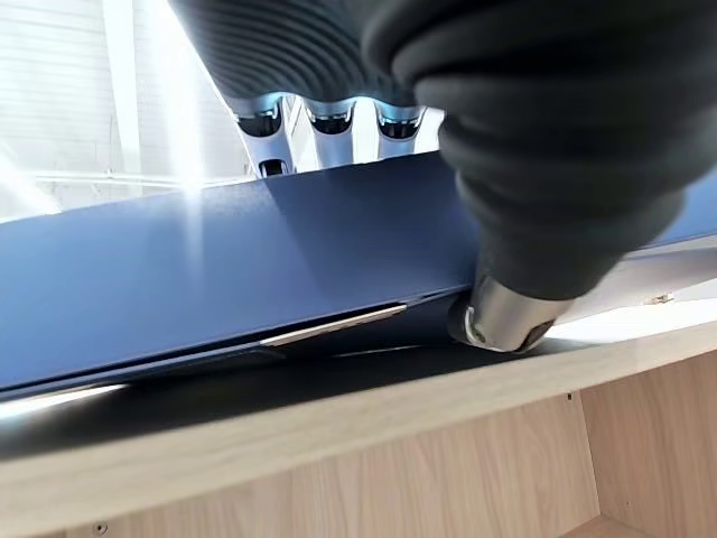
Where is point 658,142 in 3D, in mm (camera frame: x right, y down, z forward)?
(41, -20, 49)

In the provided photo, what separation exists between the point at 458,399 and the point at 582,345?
52mm

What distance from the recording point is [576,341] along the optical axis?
128mm

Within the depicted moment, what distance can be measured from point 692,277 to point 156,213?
19.8cm

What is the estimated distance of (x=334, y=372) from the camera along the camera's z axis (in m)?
0.120

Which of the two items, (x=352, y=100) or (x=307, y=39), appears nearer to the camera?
(x=307, y=39)

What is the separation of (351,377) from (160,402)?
0.189ft

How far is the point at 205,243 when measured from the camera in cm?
9.5

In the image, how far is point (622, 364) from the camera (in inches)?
4.55

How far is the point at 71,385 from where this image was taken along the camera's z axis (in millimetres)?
81

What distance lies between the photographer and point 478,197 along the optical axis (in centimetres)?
6.9

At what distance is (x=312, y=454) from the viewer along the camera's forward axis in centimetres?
8.6

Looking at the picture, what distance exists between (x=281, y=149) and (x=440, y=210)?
5.6cm

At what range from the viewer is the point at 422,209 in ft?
0.343

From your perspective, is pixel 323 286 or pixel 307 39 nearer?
pixel 307 39

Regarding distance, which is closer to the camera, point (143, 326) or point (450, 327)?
point (143, 326)

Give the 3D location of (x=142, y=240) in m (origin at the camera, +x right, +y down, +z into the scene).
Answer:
(-0.059, -0.013, 0.094)

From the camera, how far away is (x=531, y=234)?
0.222ft

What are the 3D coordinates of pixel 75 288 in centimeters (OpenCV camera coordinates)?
(-7.1, 0.0, 8.6)

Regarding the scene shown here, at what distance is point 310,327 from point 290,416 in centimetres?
2.2

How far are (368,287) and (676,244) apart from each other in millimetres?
98
